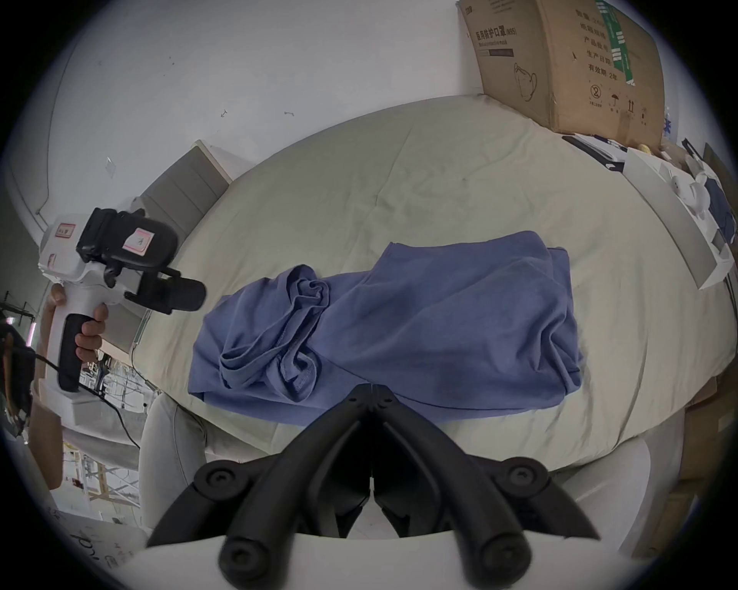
point (273, 221) depth estimate ... 41.6 cm
camera proximity point (531, 174) vs point (403, 321) ... point (403, 321)
point-to-point distance point (273, 221)–point (318, 231) ... 16.0 cm
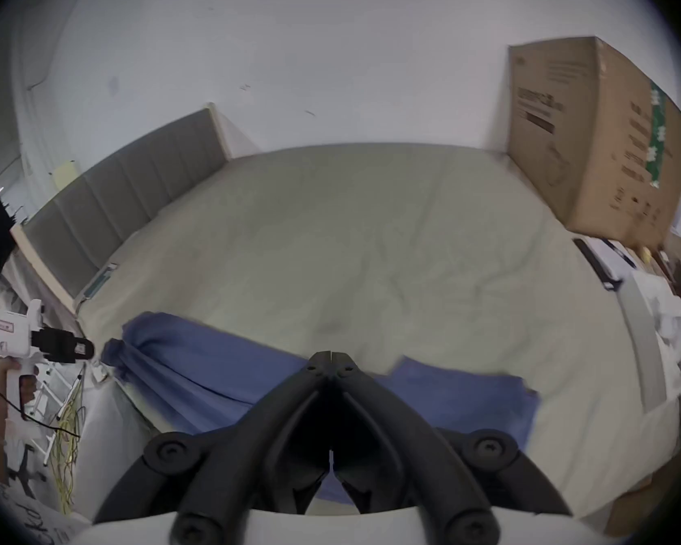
point (236, 319) depth estimate ... 35.5 cm
camera proximity point (176, 183) vs point (521, 213) ... point (521, 213)
point-to-point distance point (520, 161)–point (309, 298) ... 92.5 cm
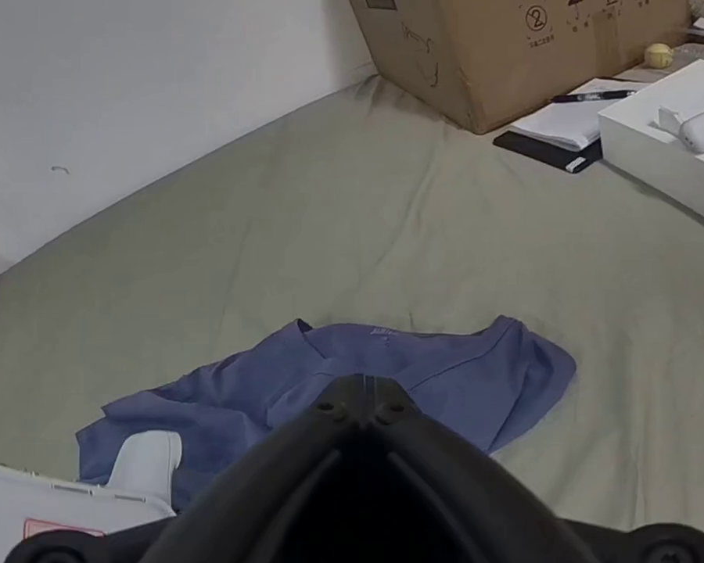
point (143, 377) depth estimate ... 49.2 cm
camera proximity point (287, 204) vs point (680, 320) ... point (680, 320)
point-to-point distance point (486, 451)–point (604, 442) ... 8.0 cm
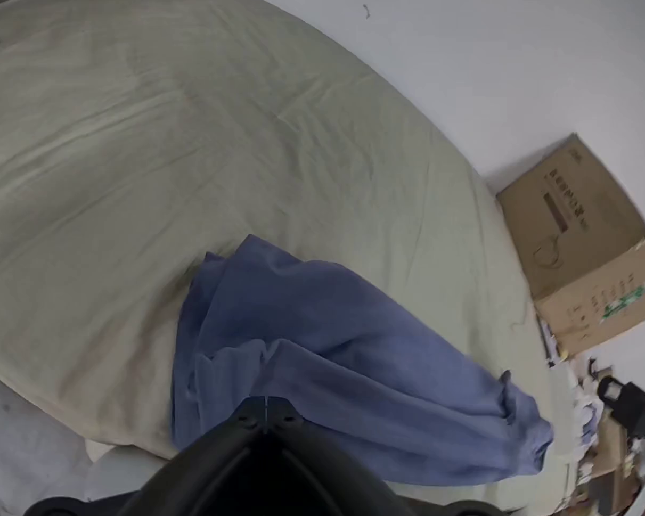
point (158, 101) depth estimate ... 25.5 cm
camera proximity point (343, 492) vs point (29, 220) ... point (343, 492)
point-to-point distance point (356, 467)–point (158, 101) ... 33.7 cm
